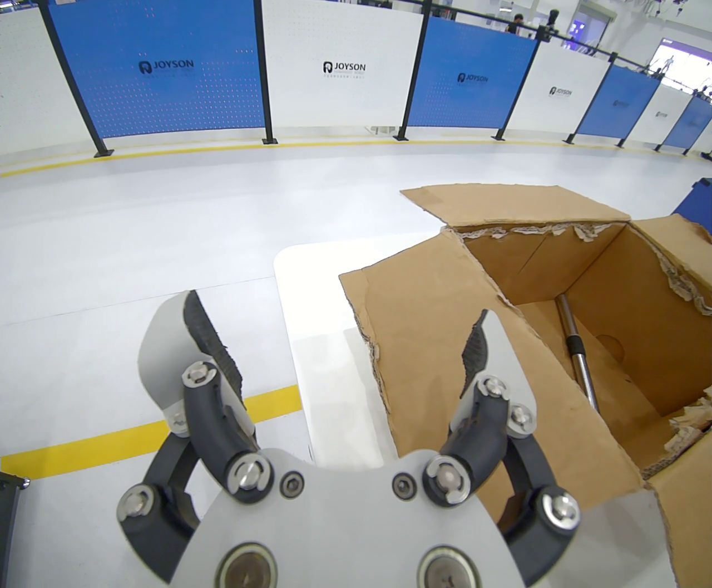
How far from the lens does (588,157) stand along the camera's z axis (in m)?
3.522

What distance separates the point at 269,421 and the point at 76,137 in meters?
2.758

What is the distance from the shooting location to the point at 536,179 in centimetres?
264.2

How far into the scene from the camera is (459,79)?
8.860 feet

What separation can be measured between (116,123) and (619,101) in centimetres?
649.9

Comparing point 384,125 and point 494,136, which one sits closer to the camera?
point 384,125

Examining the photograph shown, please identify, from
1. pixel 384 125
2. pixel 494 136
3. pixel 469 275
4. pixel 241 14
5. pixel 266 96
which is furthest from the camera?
pixel 494 136

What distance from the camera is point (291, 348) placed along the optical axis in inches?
12.96

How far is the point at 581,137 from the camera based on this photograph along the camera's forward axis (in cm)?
411.4

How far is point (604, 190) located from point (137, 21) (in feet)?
14.765

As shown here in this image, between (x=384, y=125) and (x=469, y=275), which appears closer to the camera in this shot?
(x=469, y=275)

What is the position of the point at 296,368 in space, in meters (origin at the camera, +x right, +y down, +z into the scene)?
(-0.056, 0.080, 0.311)

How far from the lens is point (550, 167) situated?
2977 millimetres

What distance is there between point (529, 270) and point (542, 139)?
194.30 inches

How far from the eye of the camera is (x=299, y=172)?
2.115m

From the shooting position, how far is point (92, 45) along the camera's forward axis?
1.609 metres

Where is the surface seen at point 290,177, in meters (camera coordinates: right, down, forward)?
(-0.427, -0.944, 2.048)
